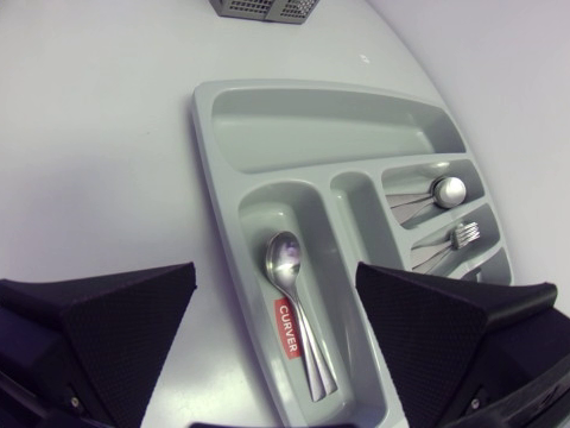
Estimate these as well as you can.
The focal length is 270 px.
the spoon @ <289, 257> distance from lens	179 mm
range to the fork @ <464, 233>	305 mm
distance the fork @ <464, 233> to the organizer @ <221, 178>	320 mm
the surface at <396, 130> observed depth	329 mm
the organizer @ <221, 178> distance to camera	159 mm
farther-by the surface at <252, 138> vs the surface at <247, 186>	55 mm
